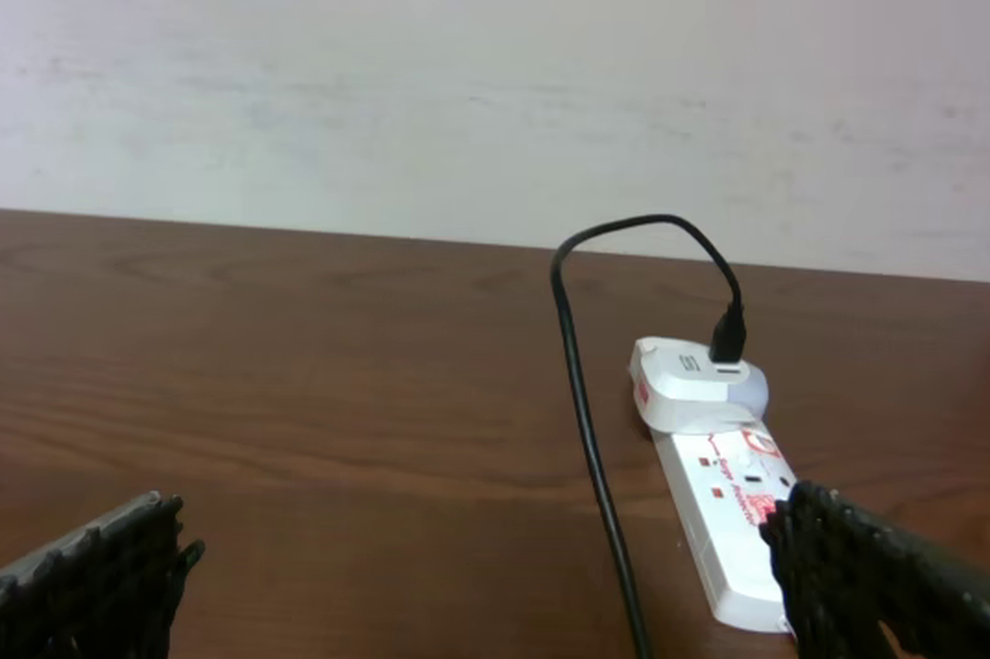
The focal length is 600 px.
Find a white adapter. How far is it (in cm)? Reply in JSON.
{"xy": [700, 397], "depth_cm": 32.9}
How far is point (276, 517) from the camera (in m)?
0.297
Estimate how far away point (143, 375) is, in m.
0.393
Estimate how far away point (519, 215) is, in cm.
59.0
